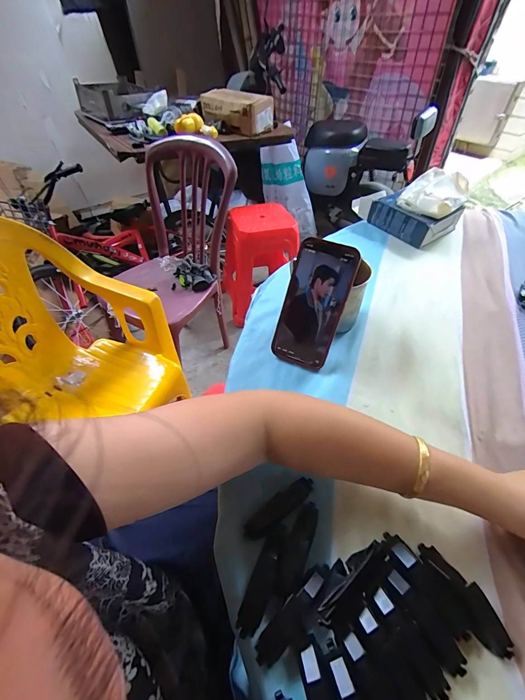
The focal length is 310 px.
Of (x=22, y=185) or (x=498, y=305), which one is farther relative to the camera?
(x=22, y=185)

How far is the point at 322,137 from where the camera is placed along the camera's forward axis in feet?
6.611

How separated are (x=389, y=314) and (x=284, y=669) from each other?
43.0cm

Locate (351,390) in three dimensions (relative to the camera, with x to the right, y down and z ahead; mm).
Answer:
(114, 52, 401)

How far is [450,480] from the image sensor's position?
254 mm

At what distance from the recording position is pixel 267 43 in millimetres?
2077

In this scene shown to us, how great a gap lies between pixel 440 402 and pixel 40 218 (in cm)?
182.8

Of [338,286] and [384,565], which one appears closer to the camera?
[384,565]

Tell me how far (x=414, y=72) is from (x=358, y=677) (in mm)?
2831

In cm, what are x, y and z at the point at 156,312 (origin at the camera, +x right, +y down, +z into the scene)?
(-32.1, -11.4, 95.0)

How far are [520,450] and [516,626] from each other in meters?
0.162

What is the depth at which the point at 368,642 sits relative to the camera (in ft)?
0.763

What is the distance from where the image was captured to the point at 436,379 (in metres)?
0.411

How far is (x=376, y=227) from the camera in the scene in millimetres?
703

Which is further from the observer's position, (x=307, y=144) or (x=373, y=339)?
(x=307, y=144)

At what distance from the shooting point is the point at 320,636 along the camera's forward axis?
0.241m

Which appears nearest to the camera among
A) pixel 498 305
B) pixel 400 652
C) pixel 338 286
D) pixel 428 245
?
pixel 400 652

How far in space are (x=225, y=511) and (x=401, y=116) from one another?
277.0 centimetres

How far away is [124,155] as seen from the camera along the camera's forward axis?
1.403m

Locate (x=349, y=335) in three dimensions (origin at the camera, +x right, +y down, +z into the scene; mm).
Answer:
(129, -21, 465)

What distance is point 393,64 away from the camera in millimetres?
2037

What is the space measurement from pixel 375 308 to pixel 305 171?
219.8 cm

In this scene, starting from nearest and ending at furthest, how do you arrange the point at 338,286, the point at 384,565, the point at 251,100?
the point at 384,565, the point at 338,286, the point at 251,100
